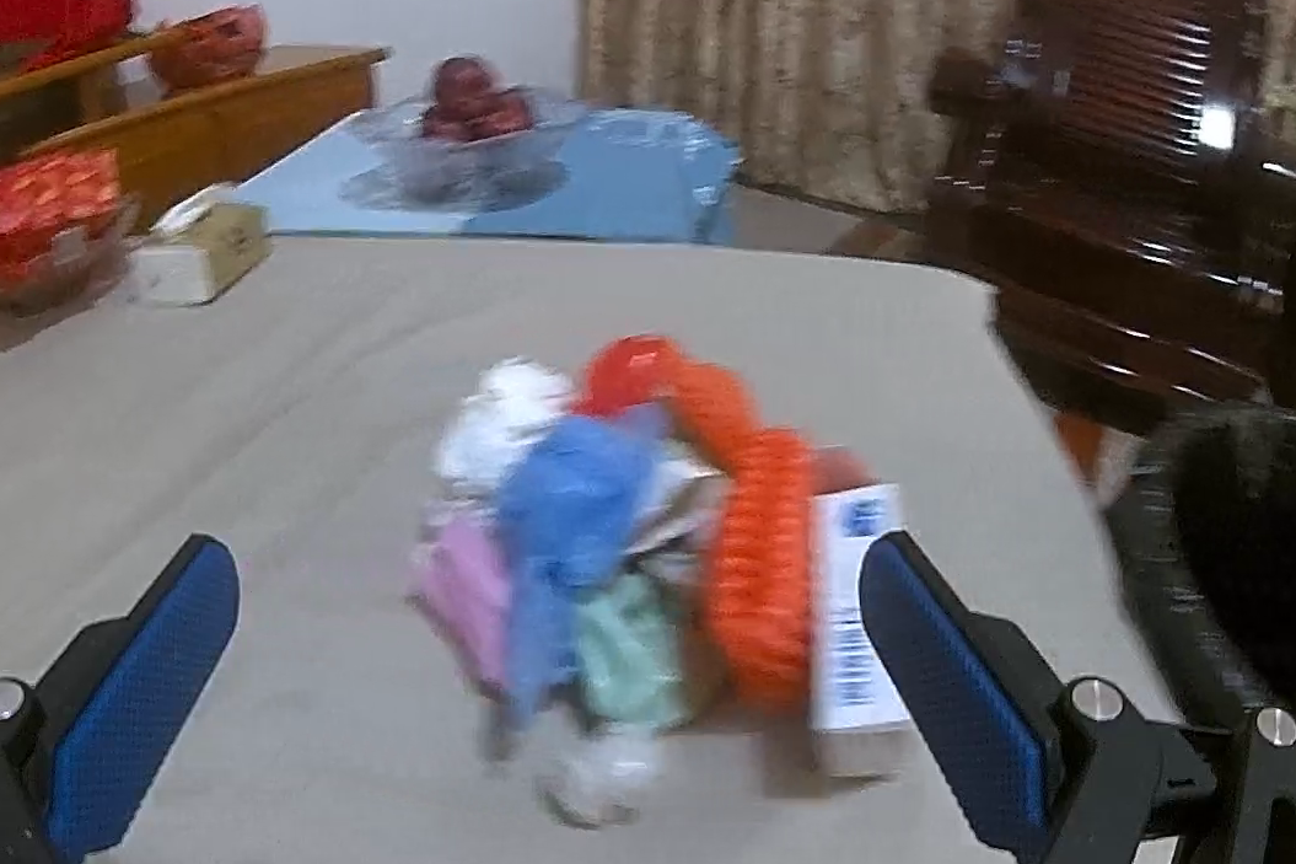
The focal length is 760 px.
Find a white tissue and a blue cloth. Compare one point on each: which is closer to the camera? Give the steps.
White tissue: at (516, 402), depth ≈ 36.8 cm
Blue cloth: at (645, 175), depth ≈ 88.6 cm
Compare the depths: 36.8 < 88.6
Closer: white tissue
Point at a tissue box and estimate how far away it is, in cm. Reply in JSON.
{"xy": [188, 269], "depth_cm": 60.5}
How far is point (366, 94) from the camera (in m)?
1.574
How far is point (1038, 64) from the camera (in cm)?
151.5
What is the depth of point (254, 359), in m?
0.531
